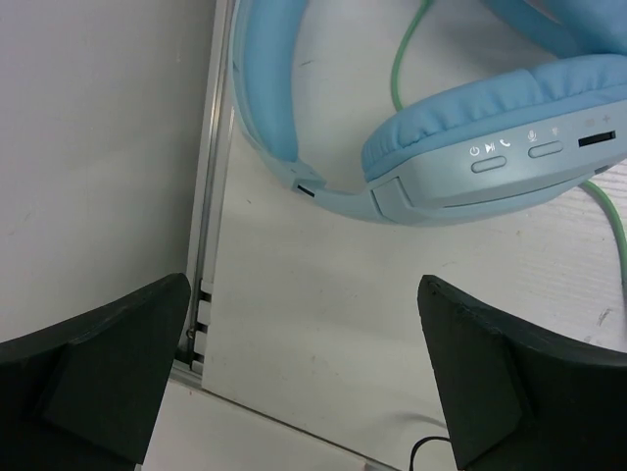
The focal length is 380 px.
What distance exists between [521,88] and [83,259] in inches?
12.36

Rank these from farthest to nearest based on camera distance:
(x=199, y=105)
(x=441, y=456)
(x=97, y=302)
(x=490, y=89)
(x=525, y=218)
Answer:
(x=199, y=105) > (x=97, y=302) > (x=441, y=456) > (x=525, y=218) > (x=490, y=89)

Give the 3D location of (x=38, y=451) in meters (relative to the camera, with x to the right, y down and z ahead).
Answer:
(-0.052, 0.041, 0.072)

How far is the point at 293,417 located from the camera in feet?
0.969

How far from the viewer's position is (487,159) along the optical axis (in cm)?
14.3

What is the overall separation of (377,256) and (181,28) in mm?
264

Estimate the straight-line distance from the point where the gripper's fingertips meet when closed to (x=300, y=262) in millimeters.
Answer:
135

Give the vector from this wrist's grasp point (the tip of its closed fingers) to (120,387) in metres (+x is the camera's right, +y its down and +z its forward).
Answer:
(-0.044, 0.023, -0.050)

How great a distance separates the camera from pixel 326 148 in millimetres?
266

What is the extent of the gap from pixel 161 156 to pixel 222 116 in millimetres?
78

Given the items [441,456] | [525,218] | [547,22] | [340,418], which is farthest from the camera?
[340,418]

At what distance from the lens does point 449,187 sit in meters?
0.149

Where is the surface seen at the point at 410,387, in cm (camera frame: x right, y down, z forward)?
(7.0, 10.4, 26.2)

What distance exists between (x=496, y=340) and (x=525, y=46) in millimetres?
204

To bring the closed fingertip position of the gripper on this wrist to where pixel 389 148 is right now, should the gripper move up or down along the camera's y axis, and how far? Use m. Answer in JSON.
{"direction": "up", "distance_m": 0.053}

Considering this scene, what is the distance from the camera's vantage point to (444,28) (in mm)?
229

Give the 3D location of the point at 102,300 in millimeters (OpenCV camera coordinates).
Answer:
(-180, 55, 327)

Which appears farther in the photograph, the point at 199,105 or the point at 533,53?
the point at 199,105

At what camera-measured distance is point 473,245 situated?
23.8 cm

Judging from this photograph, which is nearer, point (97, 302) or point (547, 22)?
point (547, 22)

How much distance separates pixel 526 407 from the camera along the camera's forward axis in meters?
0.071

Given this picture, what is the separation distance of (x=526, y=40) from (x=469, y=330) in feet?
0.650

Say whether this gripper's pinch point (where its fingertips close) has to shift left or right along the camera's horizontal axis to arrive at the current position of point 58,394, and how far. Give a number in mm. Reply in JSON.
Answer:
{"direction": "left", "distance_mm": 45}

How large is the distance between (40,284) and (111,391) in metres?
0.231

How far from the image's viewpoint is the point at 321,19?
25.7 centimetres

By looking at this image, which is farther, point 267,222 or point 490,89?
point 267,222

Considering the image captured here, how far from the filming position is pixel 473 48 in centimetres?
22.5
